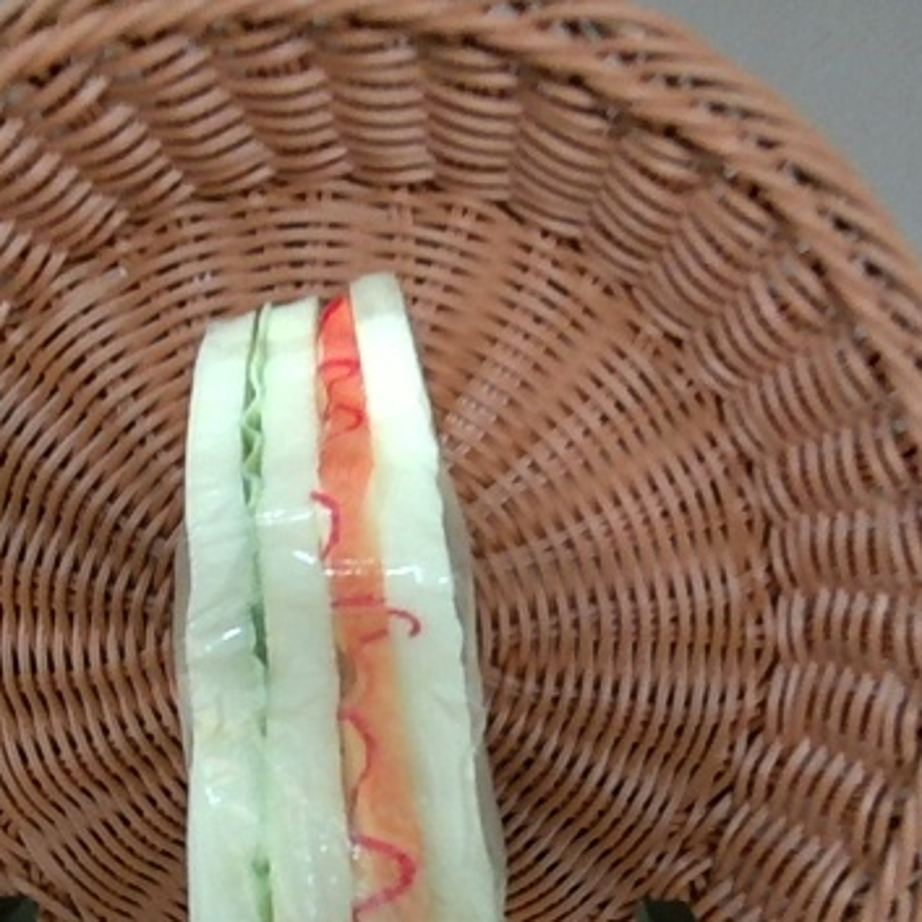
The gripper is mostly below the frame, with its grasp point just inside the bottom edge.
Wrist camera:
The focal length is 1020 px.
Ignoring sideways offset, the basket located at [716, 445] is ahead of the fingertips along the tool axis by 0.099 m.
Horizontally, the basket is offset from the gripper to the right.
